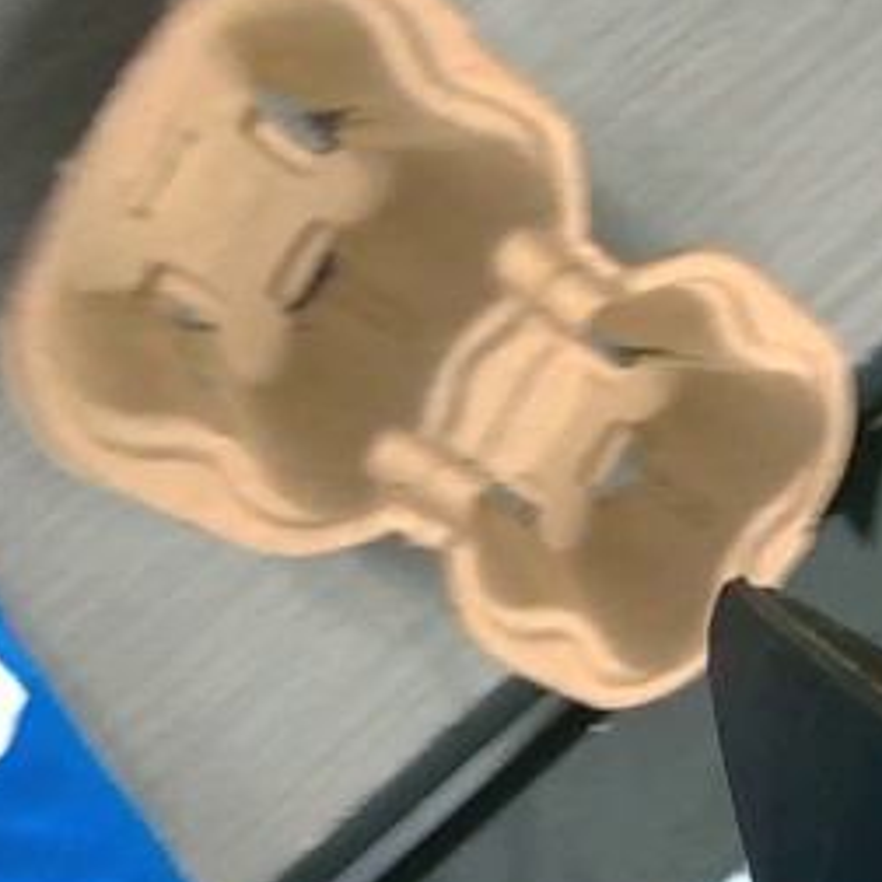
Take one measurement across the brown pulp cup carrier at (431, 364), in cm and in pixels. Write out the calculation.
Physical size ~ 9.4 cm
Edge pixels: (340, 548), (557, 113)
Apparent size = sqrt((557 - 340)**2 + (548 - 113)**2) = 486 px
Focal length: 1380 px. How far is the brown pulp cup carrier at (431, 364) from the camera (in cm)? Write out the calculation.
Depth = focal length * physical size / apparent size = 1380 * 9.4 / 486 = 26.7 cm
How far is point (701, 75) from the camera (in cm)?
33.1
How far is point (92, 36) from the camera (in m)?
0.26
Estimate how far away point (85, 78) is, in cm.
25.8
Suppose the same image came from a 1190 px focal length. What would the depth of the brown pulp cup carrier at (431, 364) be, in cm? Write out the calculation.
Depth = focal length * physical size / apparent size = 1190 * 9.4 / 486 = 23.0 cm
